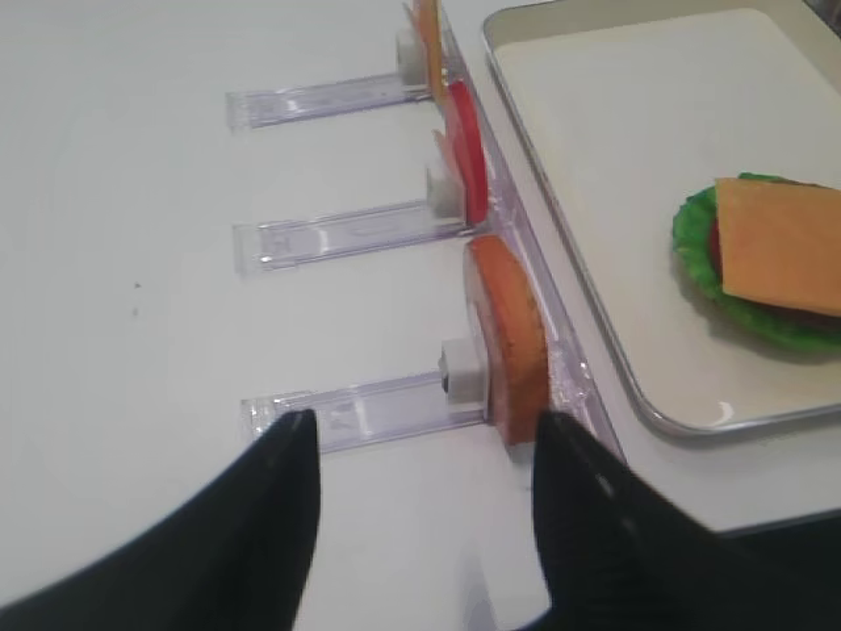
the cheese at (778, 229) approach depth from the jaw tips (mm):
225
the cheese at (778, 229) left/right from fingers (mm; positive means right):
189
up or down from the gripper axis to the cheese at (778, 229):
down
